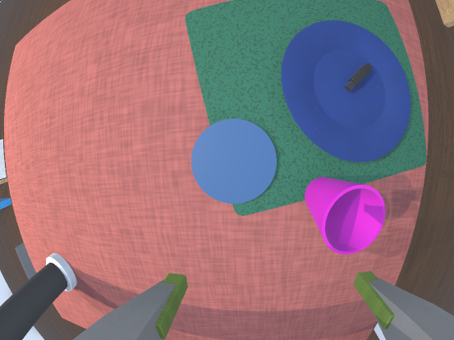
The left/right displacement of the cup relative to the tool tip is 10.1 centimetres to the right.
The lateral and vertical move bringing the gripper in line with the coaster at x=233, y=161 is 3.1 centimetres to the left and 4.4 centimetres up.
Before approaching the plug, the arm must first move 12.1 centimetres to the right and 15.5 centimetres up.
